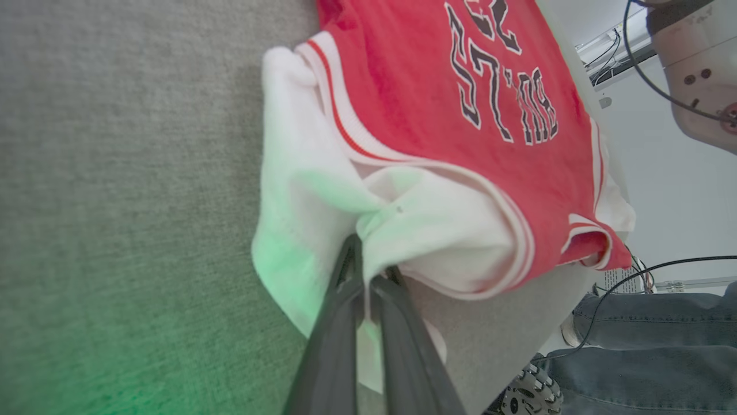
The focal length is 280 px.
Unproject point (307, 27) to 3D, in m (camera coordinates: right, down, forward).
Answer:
(-0.024, -0.069, 0.113)

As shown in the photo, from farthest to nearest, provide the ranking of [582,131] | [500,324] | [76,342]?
[582,131] > [500,324] > [76,342]

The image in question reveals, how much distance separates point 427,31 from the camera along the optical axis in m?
0.147

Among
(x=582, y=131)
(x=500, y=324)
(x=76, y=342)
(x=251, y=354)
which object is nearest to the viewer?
(x=76, y=342)

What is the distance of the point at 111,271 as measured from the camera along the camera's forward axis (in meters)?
0.069

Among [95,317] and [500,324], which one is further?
[500,324]

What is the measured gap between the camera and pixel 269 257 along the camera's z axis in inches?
3.37

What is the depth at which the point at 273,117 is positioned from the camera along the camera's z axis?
0.284 feet

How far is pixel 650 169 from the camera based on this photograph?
4.150 ft

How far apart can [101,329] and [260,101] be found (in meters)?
0.077

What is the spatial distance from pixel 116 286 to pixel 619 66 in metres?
1.938

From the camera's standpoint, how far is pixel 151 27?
83mm

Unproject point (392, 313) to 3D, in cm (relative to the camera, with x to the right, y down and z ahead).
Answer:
(0.6, 2.7, 6.7)

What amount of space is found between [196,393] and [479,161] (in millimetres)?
155

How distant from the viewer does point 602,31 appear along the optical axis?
1.136 metres

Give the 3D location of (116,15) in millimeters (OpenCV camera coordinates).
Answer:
(-72, -53, 78)

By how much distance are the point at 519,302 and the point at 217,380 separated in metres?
0.175

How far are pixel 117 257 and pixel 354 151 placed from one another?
2.89 inches

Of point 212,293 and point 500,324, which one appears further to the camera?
point 500,324

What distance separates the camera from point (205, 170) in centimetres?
8.4

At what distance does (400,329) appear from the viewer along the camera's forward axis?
6.4 cm

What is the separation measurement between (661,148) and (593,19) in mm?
685
